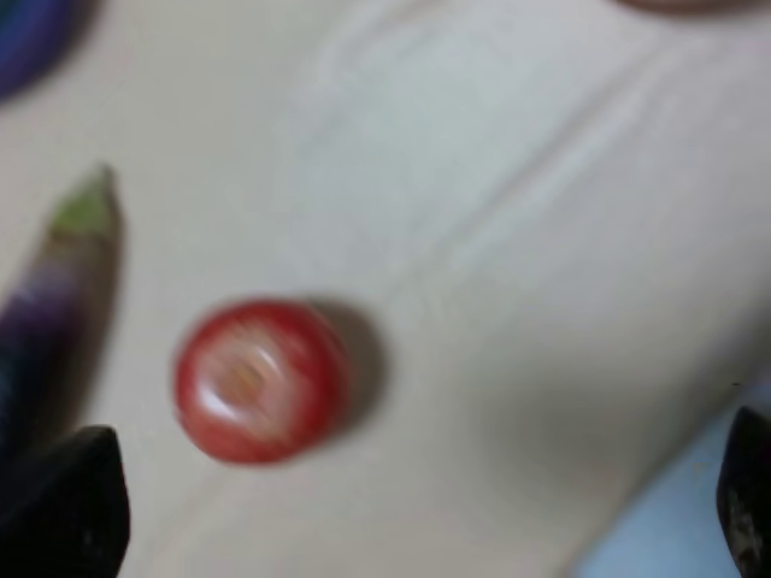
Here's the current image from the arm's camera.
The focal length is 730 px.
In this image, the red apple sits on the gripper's left.
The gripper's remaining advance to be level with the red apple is 14.8 cm.
